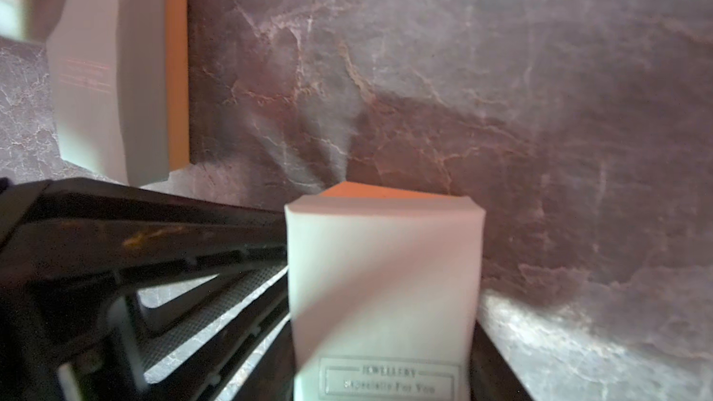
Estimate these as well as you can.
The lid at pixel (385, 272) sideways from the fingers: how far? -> Right by 0.2 cm.
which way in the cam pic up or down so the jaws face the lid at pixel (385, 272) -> Up.
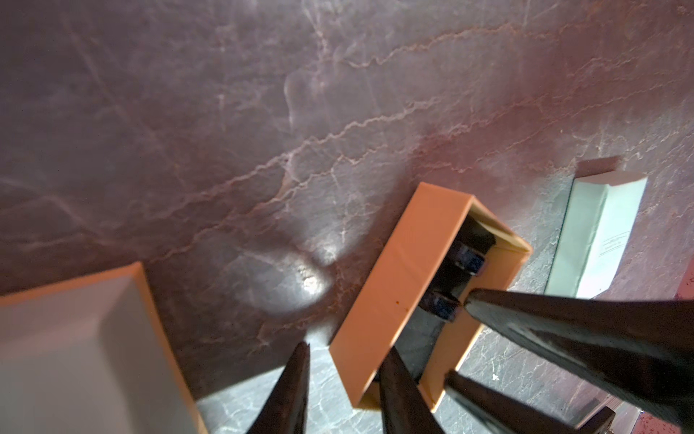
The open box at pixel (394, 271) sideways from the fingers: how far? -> Right by 1.8 cm.
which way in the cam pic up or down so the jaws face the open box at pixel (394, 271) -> Up.
